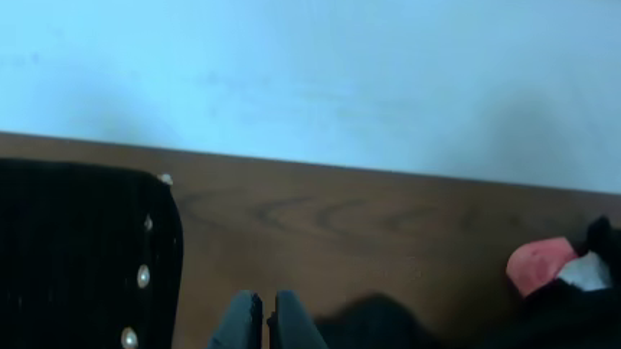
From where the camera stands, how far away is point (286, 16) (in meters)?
0.55

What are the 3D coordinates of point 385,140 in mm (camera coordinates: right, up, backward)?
(113, 53, -741)

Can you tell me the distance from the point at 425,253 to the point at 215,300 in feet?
1.04

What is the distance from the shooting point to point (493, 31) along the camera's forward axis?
1.985ft

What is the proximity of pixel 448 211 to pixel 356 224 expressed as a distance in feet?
0.55

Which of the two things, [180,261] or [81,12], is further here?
[180,261]

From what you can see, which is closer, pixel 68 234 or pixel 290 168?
pixel 68 234

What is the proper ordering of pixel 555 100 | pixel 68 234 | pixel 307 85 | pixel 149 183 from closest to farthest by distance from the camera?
pixel 68 234 < pixel 149 183 < pixel 307 85 < pixel 555 100

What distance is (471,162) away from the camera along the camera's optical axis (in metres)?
0.81

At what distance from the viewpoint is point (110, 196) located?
541mm

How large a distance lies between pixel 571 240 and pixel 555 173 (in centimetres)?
11.6

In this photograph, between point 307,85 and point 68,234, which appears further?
point 307,85

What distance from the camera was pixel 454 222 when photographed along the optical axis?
2.526 ft

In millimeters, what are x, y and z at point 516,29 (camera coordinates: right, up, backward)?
(257, 183, -608)

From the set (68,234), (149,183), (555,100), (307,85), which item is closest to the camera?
(68,234)

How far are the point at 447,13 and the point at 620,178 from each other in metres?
0.53

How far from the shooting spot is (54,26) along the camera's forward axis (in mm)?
516

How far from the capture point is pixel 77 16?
510 mm

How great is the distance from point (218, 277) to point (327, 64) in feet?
1.01

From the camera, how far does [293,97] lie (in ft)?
2.13

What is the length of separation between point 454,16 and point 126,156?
1.593 ft

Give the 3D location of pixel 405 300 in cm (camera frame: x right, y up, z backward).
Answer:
(12.4, -16.7, -65.4)

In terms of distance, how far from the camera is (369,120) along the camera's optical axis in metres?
0.70
